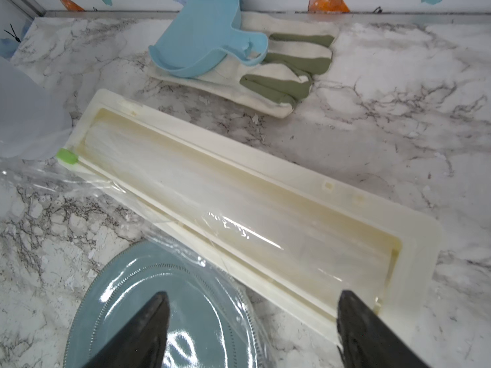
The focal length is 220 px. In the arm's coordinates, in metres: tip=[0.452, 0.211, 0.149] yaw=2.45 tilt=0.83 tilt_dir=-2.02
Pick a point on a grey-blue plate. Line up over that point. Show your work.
Grey-blue plate: at (211, 338)
Spot straight below the gripper: (271, 290)
Gap right in the picture: about -0.073 m
Gap up in the picture: about -0.051 m
Picture right, in the arm's axes = (cos(yaw), sin(yaw)) = (cos(2.45), sin(2.45)) = (-0.770, 0.638)
Picture up, in the arm's axes = (-sin(yaw), cos(yaw)) = (-0.638, -0.770)
Move = gap right * picture right + gap up * picture up = -0.073 * (-0.770, 0.638) + (-0.051) * (-0.638, -0.770) = (0.089, -0.007) m
Target = tip + move = (0.452, 0.211) + (0.089, -0.007) = (0.541, 0.204) m
Length of the move = sqrt(0.089^2 + (-0.007)^2) = 0.089 m
Lined up before the move (within 0.02 m)? 0.089 >= 0.02, so no
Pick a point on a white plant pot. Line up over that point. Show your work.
White plant pot: at (11, 122)
Spot straight below the gripper: (271, 290)
Gap right in the picture: about -0.326 m
Gap up in the picture: about 0.170 m
Picture right, in the arm's axes = (cos(yaw), sin(yaw)) = (cos(2.45), sin(2.45)) = (-0.770, 0.638)
Picture up, in the arm's axes = (-sin(yaw), cos(yaw)) = (-0.638, -0.770)
Move = gap right * picture right + gap up * picture up = -0.326 * (-0.770, 0.638) + 0.170 * (-0.638, -0.770) = (0.143, -0.339) m
Target = tip + move = (0.452, 0.211) + (0.143, -0.339) = (0.595, -0.128) m
Length of the move = sqrt(0.143^2 + (-0.339)^2) = 0.368 m
Lined up before the move (within 0.02 m)? 0.368 >= 0.02, so no
